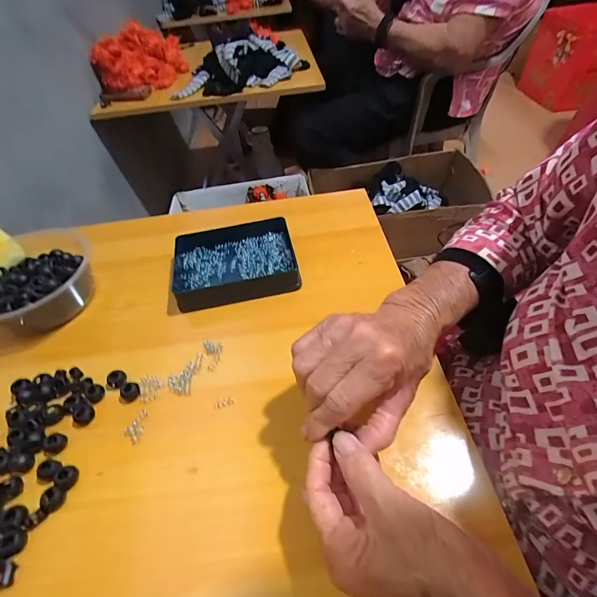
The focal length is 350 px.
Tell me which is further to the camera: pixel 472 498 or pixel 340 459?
pixel 472 498

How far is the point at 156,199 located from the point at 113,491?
3.633ft

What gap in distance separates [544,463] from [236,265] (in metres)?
0.356

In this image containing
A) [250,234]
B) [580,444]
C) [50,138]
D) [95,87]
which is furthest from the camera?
[95,87]

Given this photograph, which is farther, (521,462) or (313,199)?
(313,199)

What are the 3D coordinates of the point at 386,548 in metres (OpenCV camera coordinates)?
(0.047, 0.135, 0.187)

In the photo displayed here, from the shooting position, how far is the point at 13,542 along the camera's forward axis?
264 millimetres

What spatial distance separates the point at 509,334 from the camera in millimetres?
282

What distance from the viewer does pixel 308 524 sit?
10.28 inches

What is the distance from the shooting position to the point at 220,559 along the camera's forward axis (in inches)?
9.79

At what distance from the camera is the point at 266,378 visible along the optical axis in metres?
0.342

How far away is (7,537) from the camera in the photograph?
0.868 feet

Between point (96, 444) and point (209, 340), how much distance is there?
0.451ft

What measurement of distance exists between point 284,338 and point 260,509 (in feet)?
0.526

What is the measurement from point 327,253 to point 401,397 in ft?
0.820

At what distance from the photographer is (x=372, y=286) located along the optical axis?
1.346 ft

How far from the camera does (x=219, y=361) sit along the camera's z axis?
1.179ft

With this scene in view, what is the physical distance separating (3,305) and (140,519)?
0.264 m

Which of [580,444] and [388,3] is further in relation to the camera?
[388,3]

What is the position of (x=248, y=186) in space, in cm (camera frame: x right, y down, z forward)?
(-15.0, -33.4, 103.4)

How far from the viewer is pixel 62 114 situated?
818mm

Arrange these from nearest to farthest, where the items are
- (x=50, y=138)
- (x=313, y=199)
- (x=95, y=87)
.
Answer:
(x=313, y=199), (x=50, y=138), (x=95, y=87)

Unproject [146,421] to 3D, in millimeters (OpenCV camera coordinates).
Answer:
(-141, 114, 324)
